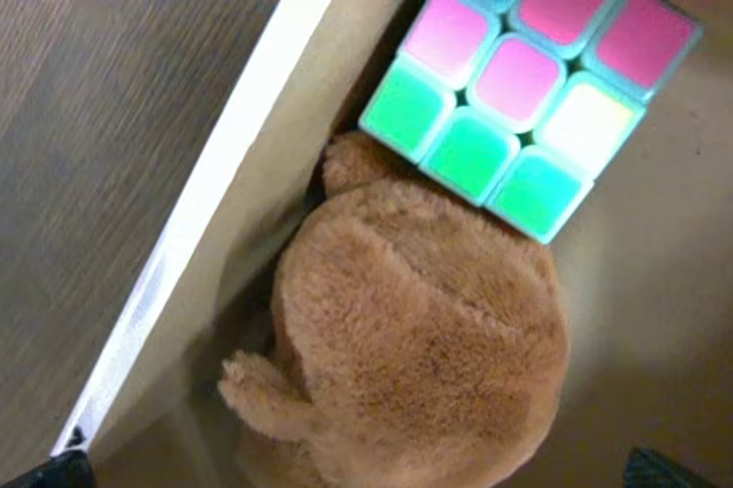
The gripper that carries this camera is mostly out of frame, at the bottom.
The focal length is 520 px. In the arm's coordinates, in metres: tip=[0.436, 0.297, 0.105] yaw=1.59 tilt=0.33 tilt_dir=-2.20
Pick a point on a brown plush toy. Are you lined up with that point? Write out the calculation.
Brown plush toy: at (393, 408)
Where the gripper would land: (375, 415)
Error right in the image ≈ 0.004 m
Error up in the image ≈ 0.001 m
Image right, in the arm's axes = (cos(yaw), sin(yaw)) = (cos(1.59), sin(1.59)) = (-0.019, 1.000)
Image up, in the arm's axes = (-sin(yaw), cos(yaw)) = (-1.000, -0.019)
Move = error right · image right + error up · image up = 0.004 · (-0.019, 1.000) + 0.001 · (-1.000, -0.019) = (-0.001, 0.004) m
New position = tip + move = (0.436, 0.297) + (-0.001, 0.004) = (0.435, 0.301) m
Distance to move = √((-0.001)² + 0.004²) = 0.004 m
Lined up (within 0.02 m)? 0.004 < 0.02, so yes
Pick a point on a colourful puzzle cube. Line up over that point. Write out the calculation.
Colourful puzzle cube: at (480, 95)
Where the gripper would land: (375, 415)
Error right in the image ≈ 0.018 m
Error up in the image ≈ 0.072 m
Image right, in the arm's axes = (cos(yaw), sin(yaw)) = (cos(1.59), sin(1.59)) = (-0.019, 1.000)
Image up, in the arm's axes = (-sin(yaw), cos(yaw)) = (-1.000, -0.019)
Move = error right · image right + error up · image up = 0.018 · (-0.019, 1.000) + 0.072 · (-1.000, -0.019) = (-0.072, 0.017) m
New position = tip + move = (0.436, 0.297) + (-0.072, 0.017) = (0.364, 0.314) m
Distance to move = √((-0.072)² + 0.017²) = 0.074 m
Lined up before the move (within 0.02 m)? 0.074 ≥ 0.02, so no
